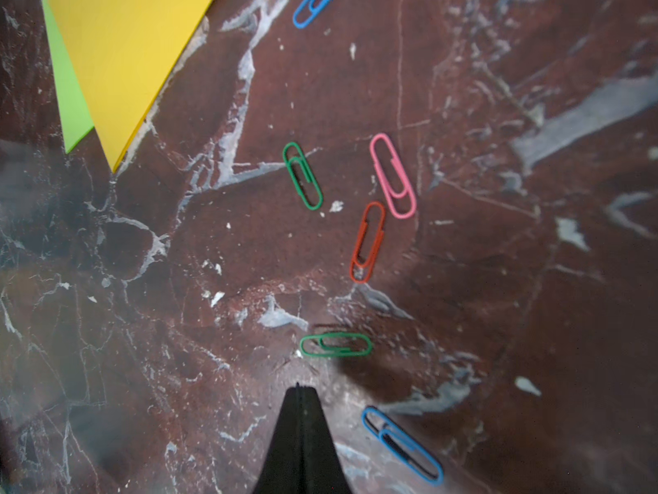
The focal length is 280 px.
Could you estimate how far the surface at (580,345) is from the camera?
7.9 cm
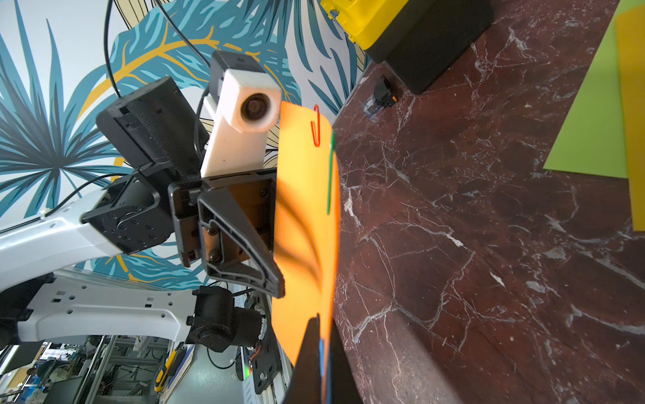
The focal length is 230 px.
Could you estimate how far the surface at (448,218) is from the camera?
28.9 cm
